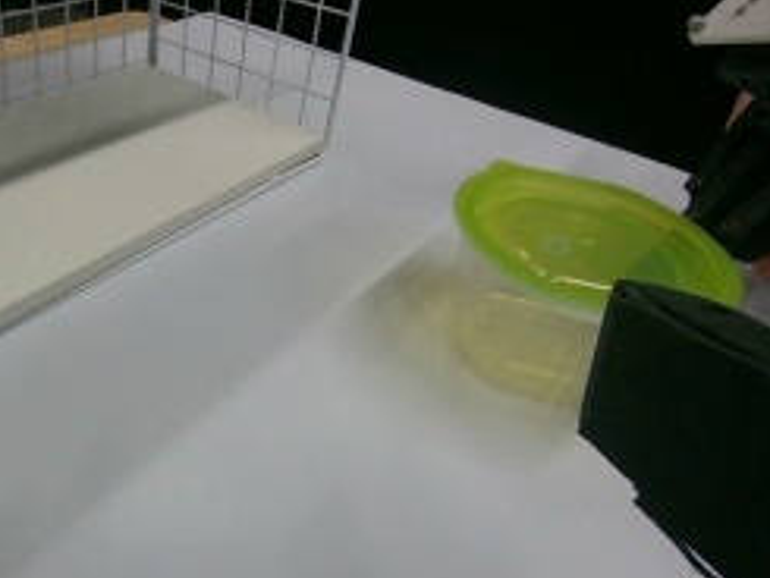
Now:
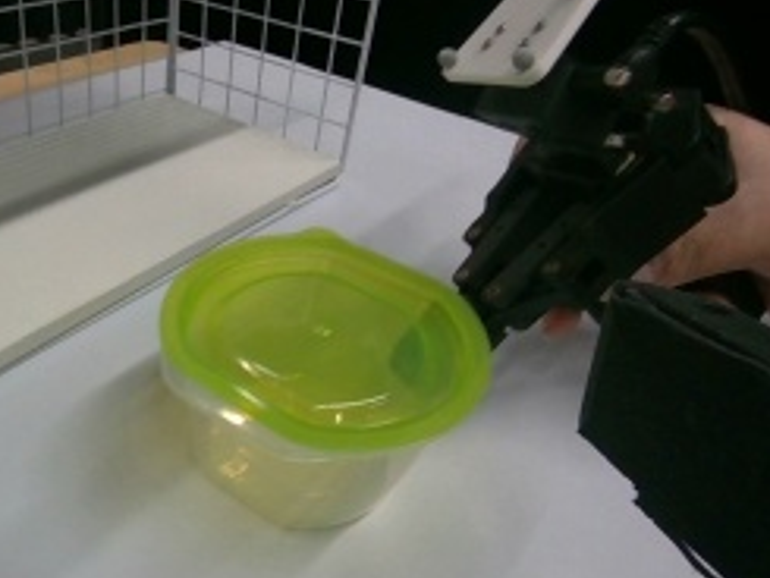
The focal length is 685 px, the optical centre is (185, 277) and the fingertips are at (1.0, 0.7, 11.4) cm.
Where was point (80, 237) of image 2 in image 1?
[57, 209]
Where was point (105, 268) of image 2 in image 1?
[84, 241]
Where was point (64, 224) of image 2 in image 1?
[41, 197]
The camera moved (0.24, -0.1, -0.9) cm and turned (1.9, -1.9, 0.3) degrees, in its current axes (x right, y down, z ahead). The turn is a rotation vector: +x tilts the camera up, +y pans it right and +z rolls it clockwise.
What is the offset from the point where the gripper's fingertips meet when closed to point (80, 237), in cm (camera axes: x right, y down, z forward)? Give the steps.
In image 1: (57, 209)
Lens distortion: small
Without the rotation = (57, 209) rotated by (-1.9, 1.9, -0.3) degrees = (80, 233)
Disparity in y = 233 - 237 = -4 px, too small to triangulate
Depth ~ 34.3 cm
Right of the camera = (x - centre x) * depth / focal length = (80 - 185) * 34.3 / 685 = -5.3 cm
Down from the camera = (y - centre y) * depth / focal length = (237 - 277) * 34.3 / 685 = -2.0 cm
Offset = (right, down, depth) - fingertips = (-5.3, -2.0, 34.3) - (1.0, 0.7, 11.4) = (-6.3, -2.7, 22.9) cm
If I closed now, would that point be between the fingertips? no
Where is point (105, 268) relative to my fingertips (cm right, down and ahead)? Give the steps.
In image 1: (84, 241)
Lens distortion: small
Without the rotation = (84, 241) rotated by (-1.9, 1.9, -0.3) degrees = (107, 264)
Disparity in y = 264 - 268 = -4 px, too small to triangulate
Depth ~ 32.3 cm
Right of the camera = (x - centre x) * depth / focal length = (105 - 185) * 32.3 / 685 = -3.8 cm
Down from the camera = (y - centre y) * depth / focal length = (268 - 277) * 32.3 / 685 = -0.4 cm
Offset = (right, down, depth) - fingertips = (-3.8, -0.4, 32.3) - (1.0, 0.7, 11.4) = (-4.8, -1.1, 20.9) cm
If I closed now, would that point be between the fingertips? no
